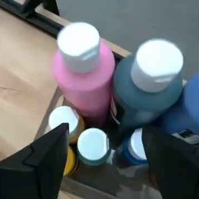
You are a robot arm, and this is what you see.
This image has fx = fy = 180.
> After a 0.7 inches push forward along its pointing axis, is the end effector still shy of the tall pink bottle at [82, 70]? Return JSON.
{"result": true}
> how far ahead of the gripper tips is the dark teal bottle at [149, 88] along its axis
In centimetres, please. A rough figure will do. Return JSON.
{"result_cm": 2}
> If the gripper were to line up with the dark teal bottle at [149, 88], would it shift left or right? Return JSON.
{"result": "right"}
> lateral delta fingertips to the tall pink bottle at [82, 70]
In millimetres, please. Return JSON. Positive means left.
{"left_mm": 16}
